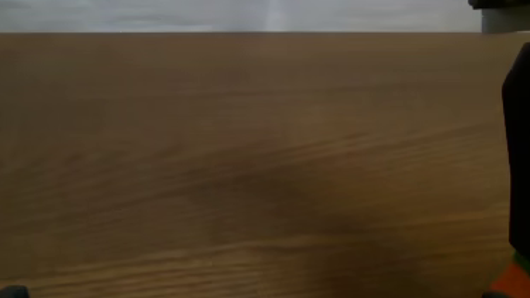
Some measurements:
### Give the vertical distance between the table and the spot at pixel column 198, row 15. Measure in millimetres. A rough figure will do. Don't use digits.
twenty-four millimetres

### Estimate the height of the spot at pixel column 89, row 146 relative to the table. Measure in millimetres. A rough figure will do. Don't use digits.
zero millimetres

